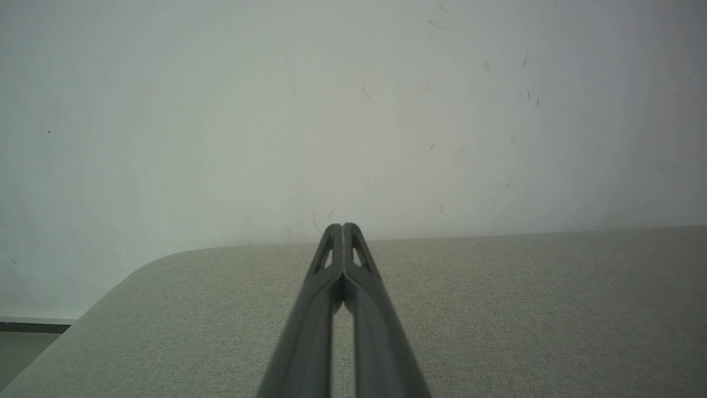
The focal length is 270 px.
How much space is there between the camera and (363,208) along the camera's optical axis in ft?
1.83

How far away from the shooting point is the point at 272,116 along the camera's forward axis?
479 mm

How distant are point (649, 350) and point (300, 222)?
0.52 metres

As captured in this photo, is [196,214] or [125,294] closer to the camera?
[125,294]

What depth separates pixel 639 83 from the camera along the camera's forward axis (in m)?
0.45

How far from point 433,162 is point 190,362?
1.515 ft

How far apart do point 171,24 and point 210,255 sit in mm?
380

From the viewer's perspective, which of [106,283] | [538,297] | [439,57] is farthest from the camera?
[106,283]

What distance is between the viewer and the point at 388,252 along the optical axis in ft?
1.27

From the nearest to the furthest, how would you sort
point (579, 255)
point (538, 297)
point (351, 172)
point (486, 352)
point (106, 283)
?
1. point (486, 352)
2. point (538, 297)
3. point (579, 255)
4. point (351, 172)
5. point (106, 283)

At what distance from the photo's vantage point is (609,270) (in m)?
0.29

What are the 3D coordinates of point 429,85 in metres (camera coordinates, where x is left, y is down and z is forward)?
(-0.128, -0.179, 0.454)

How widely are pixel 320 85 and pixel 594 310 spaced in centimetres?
45.6

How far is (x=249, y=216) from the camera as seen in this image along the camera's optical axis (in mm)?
570

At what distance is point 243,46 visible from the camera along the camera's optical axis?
1.414ft

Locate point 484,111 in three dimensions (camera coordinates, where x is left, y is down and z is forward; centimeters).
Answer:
(-23.0, -14.1, 47.2)

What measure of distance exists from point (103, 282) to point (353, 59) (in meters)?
0.80

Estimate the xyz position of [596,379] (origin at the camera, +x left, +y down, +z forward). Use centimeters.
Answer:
(-18.1, 14.0, 18.9)

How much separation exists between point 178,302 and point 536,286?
42.4 centimetres

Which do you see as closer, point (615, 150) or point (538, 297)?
point (538, 297)

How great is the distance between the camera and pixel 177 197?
551 millimetres

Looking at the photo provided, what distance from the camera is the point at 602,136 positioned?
1.611 ft

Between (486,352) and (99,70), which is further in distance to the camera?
(99,70)
